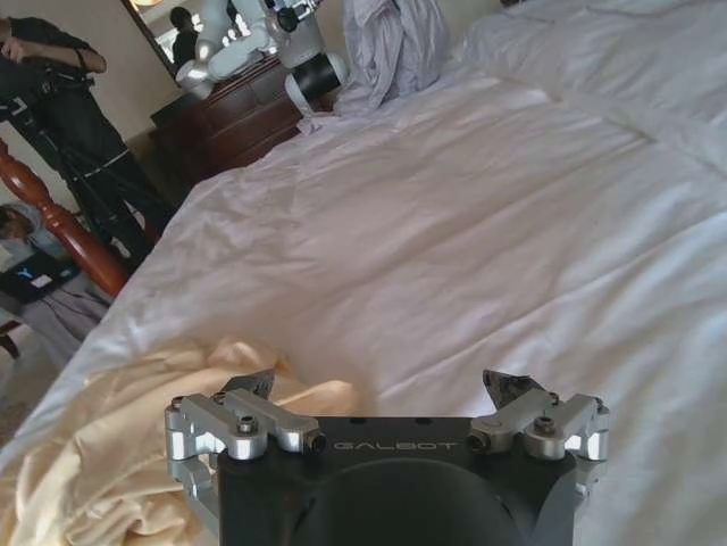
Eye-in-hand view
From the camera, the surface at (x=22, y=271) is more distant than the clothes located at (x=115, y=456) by 81.2 in.
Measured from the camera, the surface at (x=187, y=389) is 17.1 in away.
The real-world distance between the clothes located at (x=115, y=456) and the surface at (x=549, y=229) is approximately 19.0 in.
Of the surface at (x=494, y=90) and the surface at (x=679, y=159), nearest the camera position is the surface at (x=679, y=159).
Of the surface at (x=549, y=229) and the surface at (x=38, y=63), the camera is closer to the surface at (x=549, y=229).
